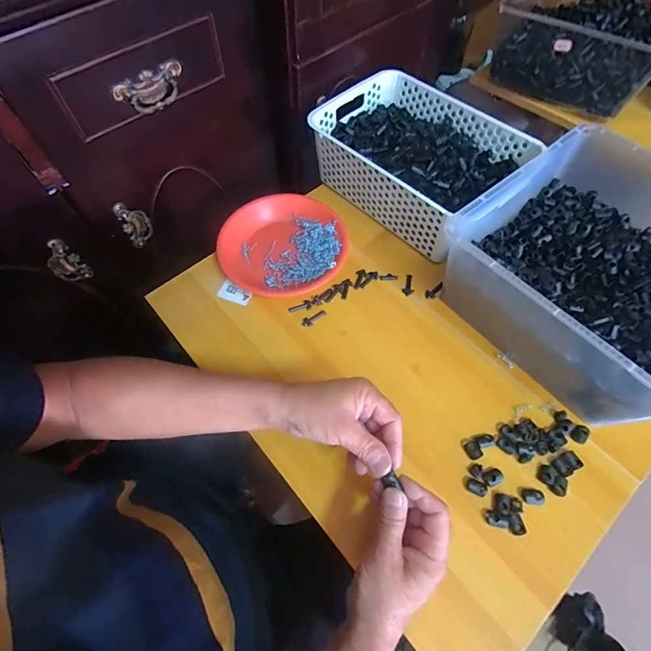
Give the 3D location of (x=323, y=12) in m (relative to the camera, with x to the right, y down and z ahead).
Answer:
(-0.003, -0.434, 0.514)

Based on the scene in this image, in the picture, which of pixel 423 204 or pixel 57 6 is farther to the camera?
pixel 423 204

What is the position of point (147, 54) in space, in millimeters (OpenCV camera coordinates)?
(-206, -314, 424)

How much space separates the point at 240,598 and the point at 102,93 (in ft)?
1.889

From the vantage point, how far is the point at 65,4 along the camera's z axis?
347 mm

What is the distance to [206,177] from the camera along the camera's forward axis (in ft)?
1.998

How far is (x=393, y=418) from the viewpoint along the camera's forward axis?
1.217 ft

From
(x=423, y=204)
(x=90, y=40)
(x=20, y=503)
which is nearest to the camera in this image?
(x=20, y=503)

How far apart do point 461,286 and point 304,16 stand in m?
0.417

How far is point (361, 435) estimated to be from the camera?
1.183 feet

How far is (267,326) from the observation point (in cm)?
52.6

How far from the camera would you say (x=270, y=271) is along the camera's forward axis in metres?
0.565

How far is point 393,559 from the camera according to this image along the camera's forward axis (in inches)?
12.95

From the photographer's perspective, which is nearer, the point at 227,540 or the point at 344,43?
the point at 227,540

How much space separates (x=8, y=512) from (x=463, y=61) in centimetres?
194.9

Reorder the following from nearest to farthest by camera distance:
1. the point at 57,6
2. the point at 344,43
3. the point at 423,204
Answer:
the point at 57,6 → the point at 423,204 → the point at 344,43

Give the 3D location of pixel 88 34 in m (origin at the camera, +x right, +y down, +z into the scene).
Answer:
(-0.247, -0.303, 0.378)

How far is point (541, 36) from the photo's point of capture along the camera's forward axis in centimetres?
78.9

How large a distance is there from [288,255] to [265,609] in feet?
1.447

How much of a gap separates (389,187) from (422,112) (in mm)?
213

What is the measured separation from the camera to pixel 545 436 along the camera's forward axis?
45.6cm

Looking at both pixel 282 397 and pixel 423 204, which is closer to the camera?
pixel 282 397

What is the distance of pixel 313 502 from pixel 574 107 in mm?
861
